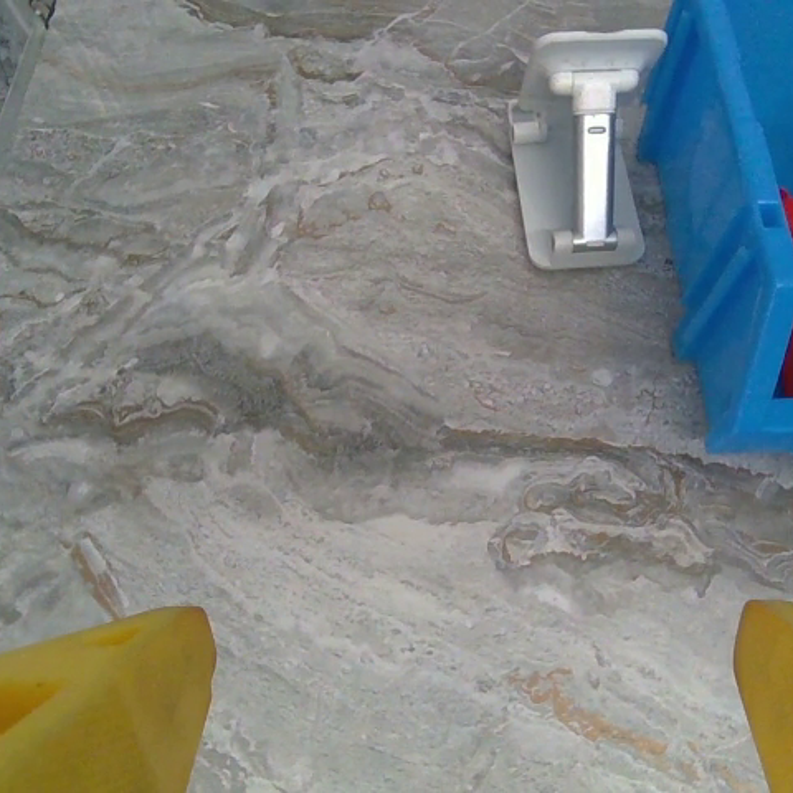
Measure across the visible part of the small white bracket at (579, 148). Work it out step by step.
True span ≈ 11.3 cm
Opposite edges: (566, 267), (592, 34)
Span in pixels = √((592 − 566)² + (267 − 34)²) = 234 px
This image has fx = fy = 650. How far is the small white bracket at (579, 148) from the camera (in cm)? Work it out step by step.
Depth = focal length × true span ÷ span in pixels = 650 × 11.3 ÷ 234 = 31.4 cm
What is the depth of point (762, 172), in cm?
25.2
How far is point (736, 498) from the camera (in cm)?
31.5
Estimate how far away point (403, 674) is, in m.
0.283
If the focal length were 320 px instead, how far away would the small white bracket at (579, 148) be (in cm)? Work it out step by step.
Depth = focal length × true span ÷ span in pixels = 320 × 11.3 ÷ 234 = 15.5 cm
